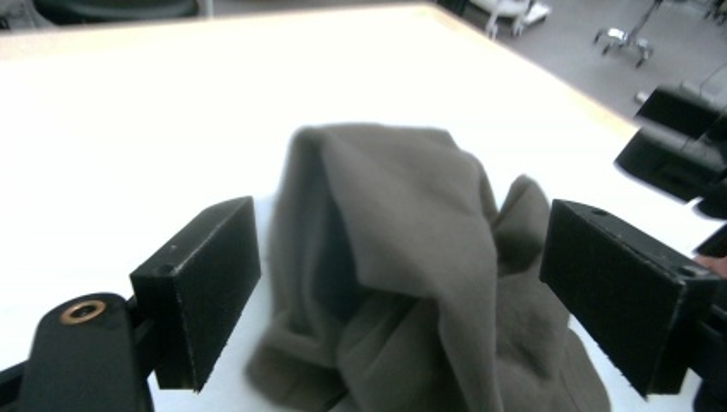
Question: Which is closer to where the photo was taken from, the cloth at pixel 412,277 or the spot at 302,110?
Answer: The cloth at pixel 412,277.

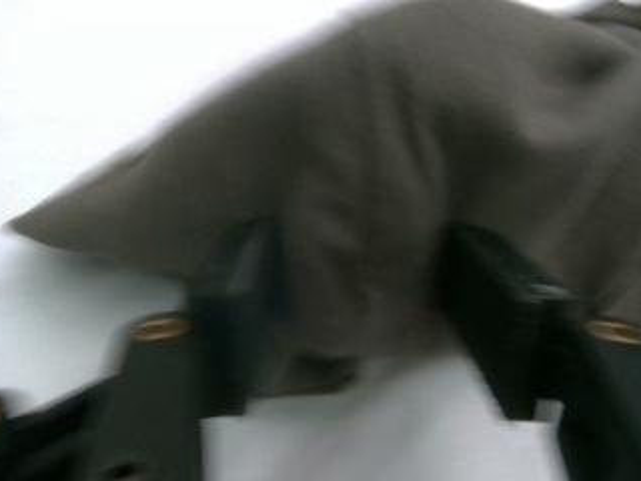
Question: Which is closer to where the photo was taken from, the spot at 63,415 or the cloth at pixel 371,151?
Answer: The spot at 63,415.

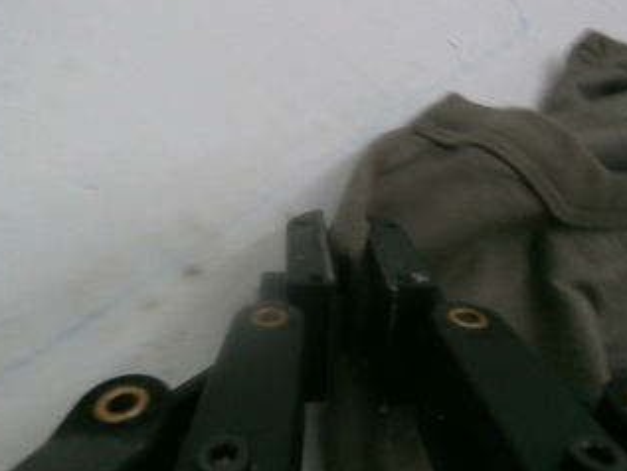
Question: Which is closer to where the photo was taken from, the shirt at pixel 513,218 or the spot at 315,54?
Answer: The shirt at pixel 513,218.

